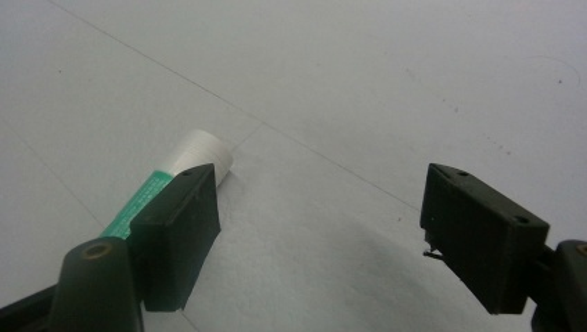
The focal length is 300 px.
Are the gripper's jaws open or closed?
The jaws are open, with a wide gap between them.
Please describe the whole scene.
Two black gripper jaws reach in from the lower left and lower right over a pale surface marked with thin lines. A white and green cylindrical item lies on the left, partly hidden behind the left jaw. The rest of the surface is mostly bare apart from some small specks.
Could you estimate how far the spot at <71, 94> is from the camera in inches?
7.7 inches
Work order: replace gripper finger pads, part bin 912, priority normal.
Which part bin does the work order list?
The work order lists part bin 912.
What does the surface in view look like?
It is a plain, pale grey or white surface with thin dark lines and a few small specks on it.
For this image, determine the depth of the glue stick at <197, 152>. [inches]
5.2 inches
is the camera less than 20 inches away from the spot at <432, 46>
yes
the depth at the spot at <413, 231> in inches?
5.2 inches
